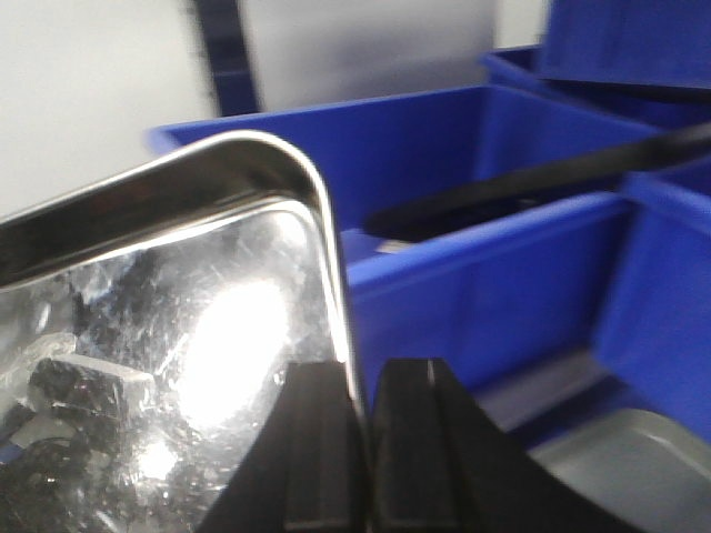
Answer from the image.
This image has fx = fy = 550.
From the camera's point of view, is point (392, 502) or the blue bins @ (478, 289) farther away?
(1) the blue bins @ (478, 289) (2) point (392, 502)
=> 1
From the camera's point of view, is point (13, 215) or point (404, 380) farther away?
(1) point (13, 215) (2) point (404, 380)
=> 1
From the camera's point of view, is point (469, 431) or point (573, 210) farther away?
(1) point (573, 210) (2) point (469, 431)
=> 1
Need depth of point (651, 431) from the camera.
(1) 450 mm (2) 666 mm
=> 1
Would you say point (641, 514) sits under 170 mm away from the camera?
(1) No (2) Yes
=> 1
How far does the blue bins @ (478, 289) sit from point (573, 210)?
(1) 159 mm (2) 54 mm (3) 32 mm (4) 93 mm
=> 4
